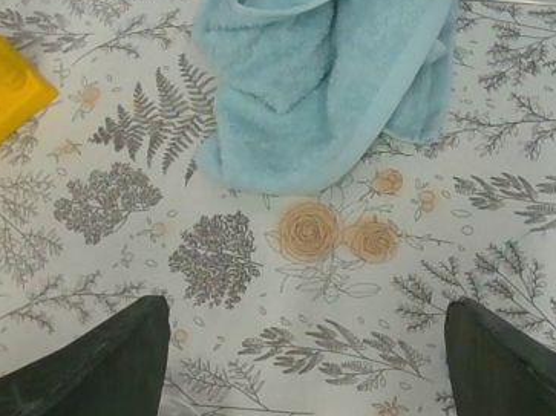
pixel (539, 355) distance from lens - 104 mm
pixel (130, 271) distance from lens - 426 mm
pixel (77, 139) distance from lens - 472 mm
